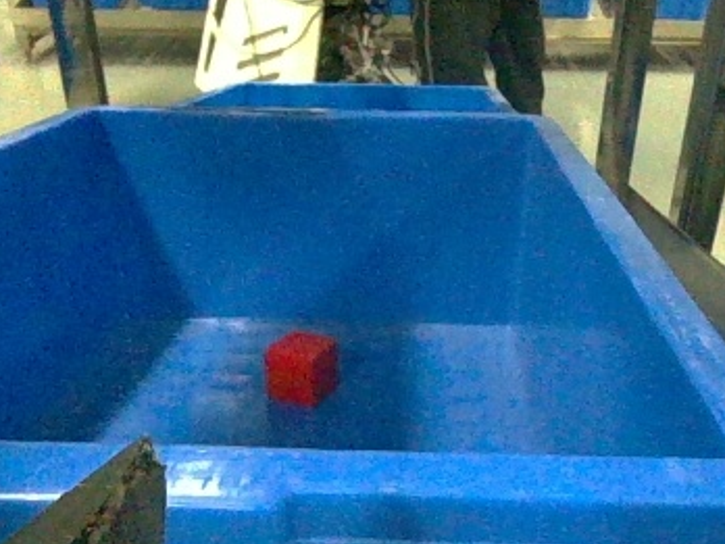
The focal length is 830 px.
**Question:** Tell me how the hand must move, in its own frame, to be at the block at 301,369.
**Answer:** 103 millimetres left / 247 millimetres down / 359 millimetres forward.

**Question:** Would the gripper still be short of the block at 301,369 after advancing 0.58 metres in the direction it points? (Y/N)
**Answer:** N.

